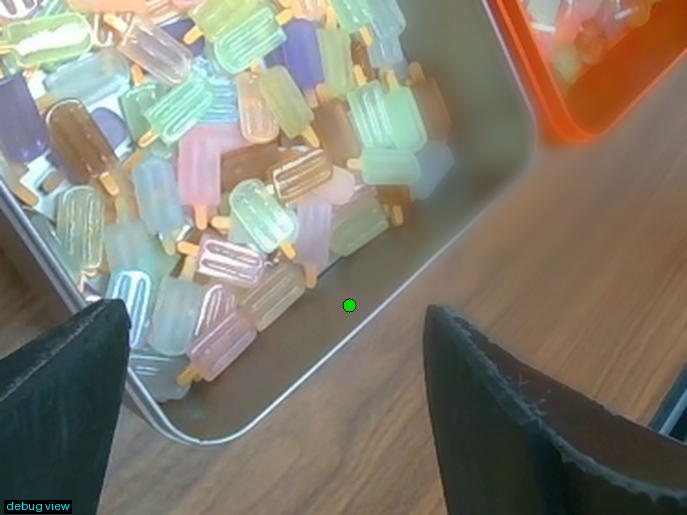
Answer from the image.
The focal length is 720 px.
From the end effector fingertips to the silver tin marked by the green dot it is 111 mm.
